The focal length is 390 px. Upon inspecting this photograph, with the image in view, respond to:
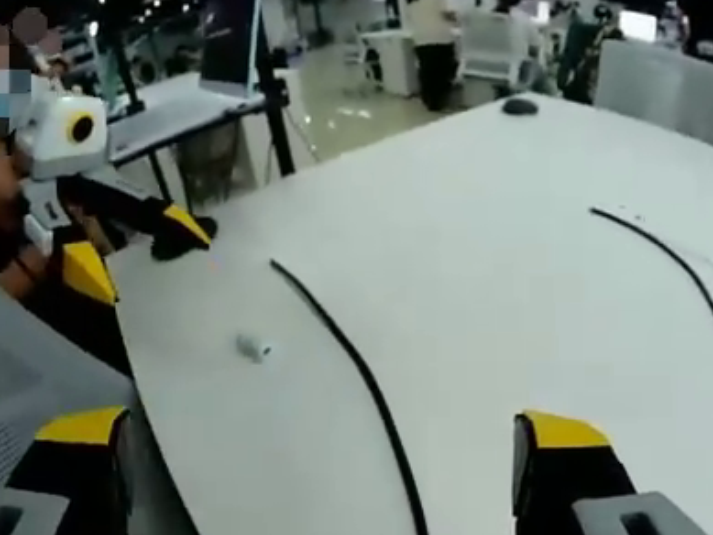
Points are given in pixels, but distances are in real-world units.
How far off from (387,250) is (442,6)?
3.524 meters

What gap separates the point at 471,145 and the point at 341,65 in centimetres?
484.4

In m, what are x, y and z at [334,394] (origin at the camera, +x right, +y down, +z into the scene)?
(-0.016, 0.102, 0.298)

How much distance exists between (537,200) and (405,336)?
312 millimetres

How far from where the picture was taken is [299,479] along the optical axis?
0.783 ft

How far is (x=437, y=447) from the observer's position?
250 mm

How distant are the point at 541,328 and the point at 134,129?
2.270 feet

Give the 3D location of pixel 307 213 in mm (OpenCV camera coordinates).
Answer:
(-70, -76, 543)

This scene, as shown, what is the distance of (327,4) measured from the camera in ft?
16.413

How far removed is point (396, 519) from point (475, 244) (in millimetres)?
318

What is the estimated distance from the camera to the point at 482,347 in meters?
0.320

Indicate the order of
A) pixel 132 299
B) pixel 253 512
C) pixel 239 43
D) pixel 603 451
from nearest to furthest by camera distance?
pixel 603 451 → pixel 253 512 → pixel 132 299 → pixel 239 43

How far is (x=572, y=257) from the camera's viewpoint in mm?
400

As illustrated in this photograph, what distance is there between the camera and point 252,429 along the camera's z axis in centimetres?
27.3

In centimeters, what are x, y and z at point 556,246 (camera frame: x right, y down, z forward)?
(24.0, -2.0, 42.2)

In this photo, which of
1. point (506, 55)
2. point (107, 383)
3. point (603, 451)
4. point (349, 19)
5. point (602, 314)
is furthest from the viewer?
point (349, 19)

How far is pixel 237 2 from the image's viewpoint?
1.737ft

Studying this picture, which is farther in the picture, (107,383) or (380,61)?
(380,61)

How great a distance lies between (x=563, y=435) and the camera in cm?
8.3

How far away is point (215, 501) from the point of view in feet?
0.729

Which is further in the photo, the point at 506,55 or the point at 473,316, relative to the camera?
the point at 506,55

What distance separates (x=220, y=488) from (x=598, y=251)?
452 mm

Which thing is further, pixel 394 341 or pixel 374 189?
pixel 374 189
